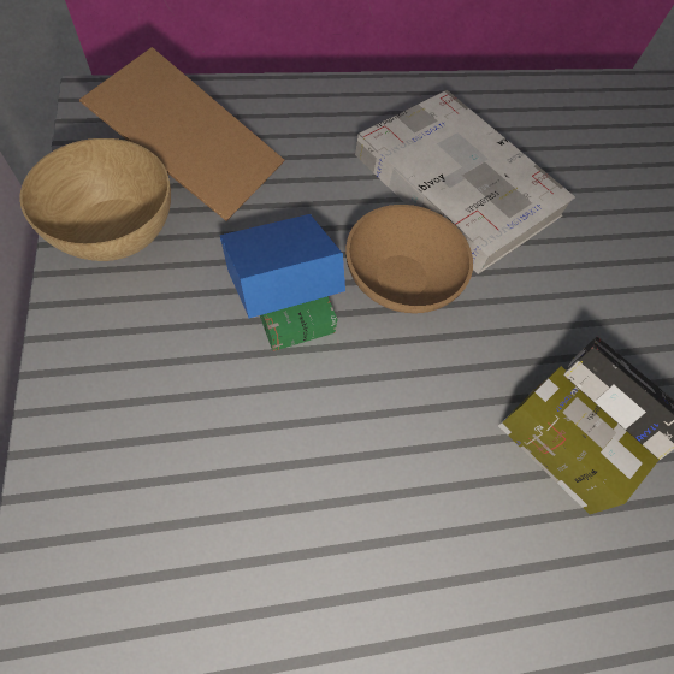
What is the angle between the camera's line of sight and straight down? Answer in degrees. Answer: 28°
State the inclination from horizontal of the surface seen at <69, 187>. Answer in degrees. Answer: 60°
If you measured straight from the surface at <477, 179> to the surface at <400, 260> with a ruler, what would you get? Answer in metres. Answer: 0.14m
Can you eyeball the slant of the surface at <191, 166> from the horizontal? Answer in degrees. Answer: 19°
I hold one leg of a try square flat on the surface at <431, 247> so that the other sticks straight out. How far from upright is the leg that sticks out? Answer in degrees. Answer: 40°
